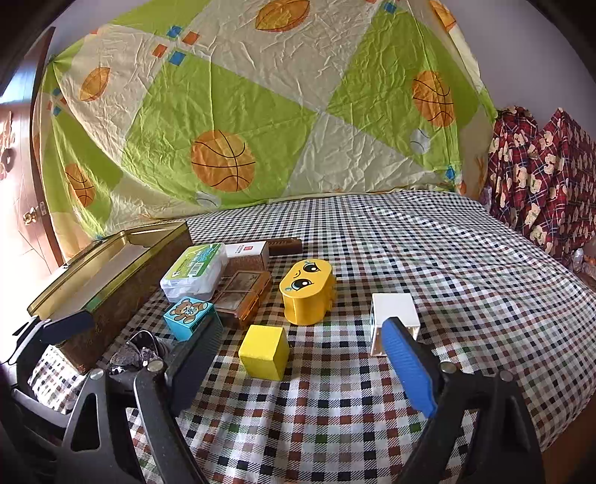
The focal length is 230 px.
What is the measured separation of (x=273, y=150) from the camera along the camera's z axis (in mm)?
472

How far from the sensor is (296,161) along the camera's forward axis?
0.488 meters

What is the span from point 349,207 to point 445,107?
1.301ft

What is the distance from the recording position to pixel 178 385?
0.065m

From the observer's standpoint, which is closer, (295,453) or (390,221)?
(295,453)

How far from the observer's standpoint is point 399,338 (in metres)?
0.091

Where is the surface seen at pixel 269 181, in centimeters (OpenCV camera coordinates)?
(-7.3, -17.3, 50.7)

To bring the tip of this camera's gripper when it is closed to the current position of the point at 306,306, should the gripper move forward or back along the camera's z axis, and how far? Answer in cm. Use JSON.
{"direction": "forward", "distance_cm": 5.0}

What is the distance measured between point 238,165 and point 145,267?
33.1cm

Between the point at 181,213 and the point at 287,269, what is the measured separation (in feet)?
1.433

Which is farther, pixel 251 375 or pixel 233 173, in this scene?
pixel 233 173

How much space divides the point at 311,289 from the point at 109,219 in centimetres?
69.2

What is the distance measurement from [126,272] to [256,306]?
167 millimetres

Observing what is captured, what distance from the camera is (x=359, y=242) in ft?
1.035

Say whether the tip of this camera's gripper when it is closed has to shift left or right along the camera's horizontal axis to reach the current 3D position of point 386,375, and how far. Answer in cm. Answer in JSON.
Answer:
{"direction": "right", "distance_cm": 5.7}

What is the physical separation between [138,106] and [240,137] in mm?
308

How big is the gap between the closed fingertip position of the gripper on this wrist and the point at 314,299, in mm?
50

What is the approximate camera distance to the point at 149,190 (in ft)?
1.661

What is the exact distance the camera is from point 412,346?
82 mm

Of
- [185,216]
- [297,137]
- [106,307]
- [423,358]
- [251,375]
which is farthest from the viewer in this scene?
[185,216]

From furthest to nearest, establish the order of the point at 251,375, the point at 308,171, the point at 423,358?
the point at 308,171 > the point at 251,375 > the point at 423,358

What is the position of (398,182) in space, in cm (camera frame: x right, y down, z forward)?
(24.3, -18.4, 51.1)

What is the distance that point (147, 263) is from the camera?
25.0 centimetres

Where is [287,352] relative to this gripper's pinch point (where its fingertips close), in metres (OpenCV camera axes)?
(-0.010, 0.033, 0.027)

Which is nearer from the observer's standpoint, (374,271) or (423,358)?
(423,358)

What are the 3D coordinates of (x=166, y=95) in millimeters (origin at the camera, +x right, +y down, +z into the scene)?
(-323, -386, 376)

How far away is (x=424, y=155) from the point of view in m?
0.478
